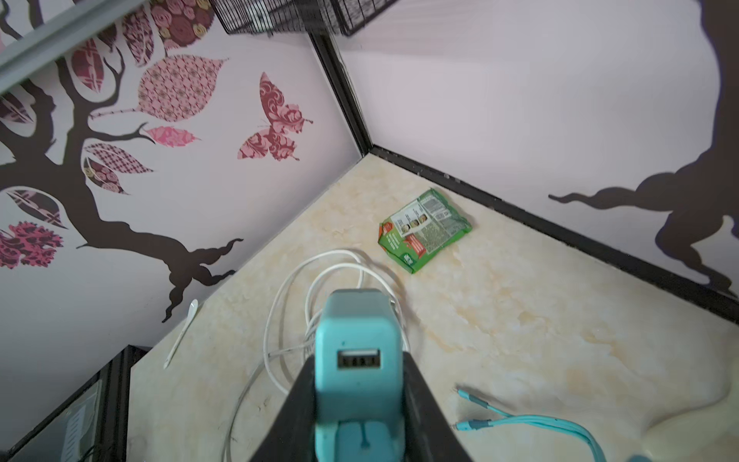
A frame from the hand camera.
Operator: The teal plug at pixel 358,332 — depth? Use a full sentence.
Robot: From the lens, the teal plug at pixel 358,332 is about 3.0 in away.
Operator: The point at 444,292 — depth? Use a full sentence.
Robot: From the lens, the point at 444,292 is about 15.3 in away.
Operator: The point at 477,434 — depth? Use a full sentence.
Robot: From the lens, the point at 477,434 is about 11.1 in away.
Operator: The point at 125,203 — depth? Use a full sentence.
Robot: From the lens, the point at 125,203 is about 19.3 in away.
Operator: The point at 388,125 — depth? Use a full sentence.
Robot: From the lens, the point at 388,125 is about 23.8 in away.
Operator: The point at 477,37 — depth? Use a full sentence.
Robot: From the lens, the point at 477,37 is about 13.0 in away.
